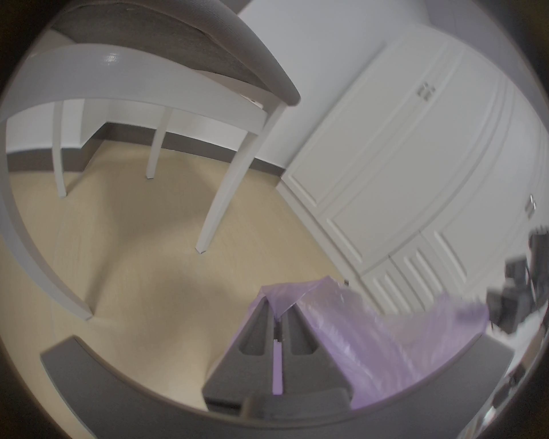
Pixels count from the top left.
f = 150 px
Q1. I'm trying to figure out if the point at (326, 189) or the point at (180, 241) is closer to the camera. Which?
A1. point at (180, 241)

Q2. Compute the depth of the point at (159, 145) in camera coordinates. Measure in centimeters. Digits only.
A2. 39.3

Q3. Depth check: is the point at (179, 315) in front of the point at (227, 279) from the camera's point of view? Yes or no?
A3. yes

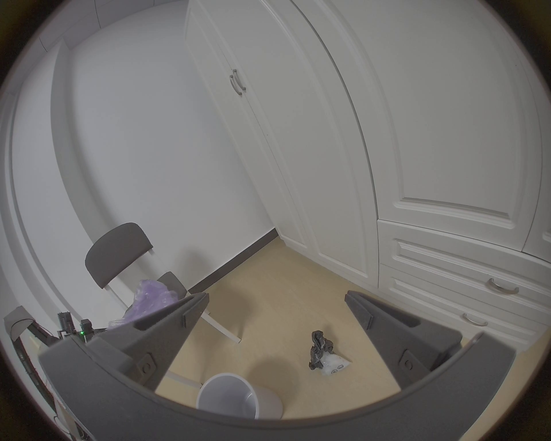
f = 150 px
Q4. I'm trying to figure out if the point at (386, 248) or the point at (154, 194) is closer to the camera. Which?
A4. point at (386, 248)

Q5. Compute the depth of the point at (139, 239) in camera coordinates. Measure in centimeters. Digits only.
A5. 61.7

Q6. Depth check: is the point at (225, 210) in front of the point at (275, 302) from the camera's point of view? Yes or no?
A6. no

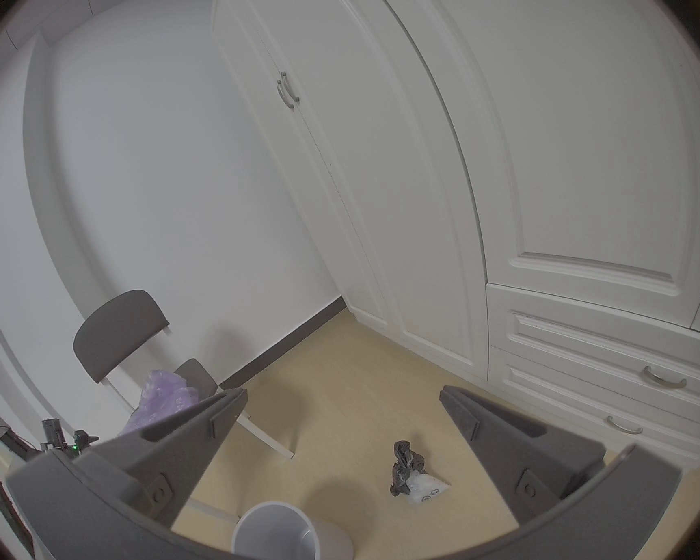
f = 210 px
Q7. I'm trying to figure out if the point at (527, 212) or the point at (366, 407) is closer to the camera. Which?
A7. point at (527, 212)

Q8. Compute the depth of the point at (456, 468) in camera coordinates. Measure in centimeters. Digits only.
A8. 41.8

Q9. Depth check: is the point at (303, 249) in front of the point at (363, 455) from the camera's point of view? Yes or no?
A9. no

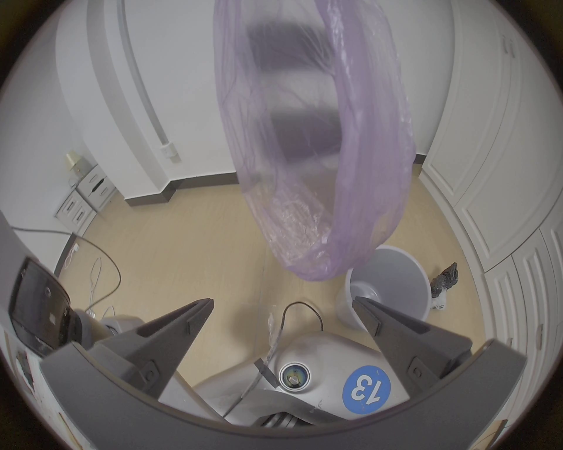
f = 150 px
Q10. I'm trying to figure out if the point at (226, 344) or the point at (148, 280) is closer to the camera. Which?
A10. point at (226, 344)

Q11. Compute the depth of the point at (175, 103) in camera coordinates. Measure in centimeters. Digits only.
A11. 55.9

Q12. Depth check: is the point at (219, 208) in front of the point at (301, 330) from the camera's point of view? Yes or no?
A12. no

